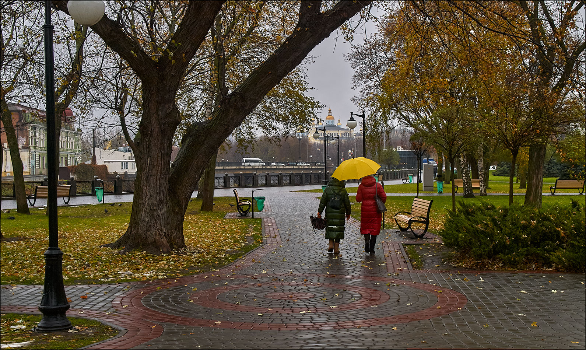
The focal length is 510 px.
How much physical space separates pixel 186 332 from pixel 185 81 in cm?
1283

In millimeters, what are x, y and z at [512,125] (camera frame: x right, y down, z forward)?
(5801, -1307, 13492)

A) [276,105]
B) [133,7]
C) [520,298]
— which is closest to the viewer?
[520,298]

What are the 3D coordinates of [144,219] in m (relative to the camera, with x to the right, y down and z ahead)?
(-3.12, 0.94, 10.73)

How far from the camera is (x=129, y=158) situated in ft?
221

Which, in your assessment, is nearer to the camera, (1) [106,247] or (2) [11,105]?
(1) [106,247]

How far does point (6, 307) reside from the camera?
6.44 meters

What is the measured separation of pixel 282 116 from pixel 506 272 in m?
17.9

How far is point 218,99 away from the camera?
54.6ft

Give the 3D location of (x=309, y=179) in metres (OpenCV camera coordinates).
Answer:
(1.73, 0.49, 54.59)

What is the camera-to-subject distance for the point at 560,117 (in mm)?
13852

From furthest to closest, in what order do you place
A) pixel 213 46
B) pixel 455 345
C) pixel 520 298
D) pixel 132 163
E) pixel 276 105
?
pixel 132 163 → pixel 276 105 → pixel 213 46 → pixel 520 298 → pixel 455 345

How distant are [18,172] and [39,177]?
1551 cm

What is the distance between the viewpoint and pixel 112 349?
4785 millimetres

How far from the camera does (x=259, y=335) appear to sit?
530cm

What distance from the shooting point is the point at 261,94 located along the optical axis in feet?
35.0

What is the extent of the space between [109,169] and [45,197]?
36.7 meters

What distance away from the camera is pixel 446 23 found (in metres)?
15.6

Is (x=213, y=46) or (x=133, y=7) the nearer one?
(x=133, y=7)

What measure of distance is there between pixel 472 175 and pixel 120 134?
27.6m

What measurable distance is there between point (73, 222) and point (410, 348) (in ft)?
50.1

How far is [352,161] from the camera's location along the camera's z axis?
36.6 ft

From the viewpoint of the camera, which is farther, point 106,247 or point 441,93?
point 441,93
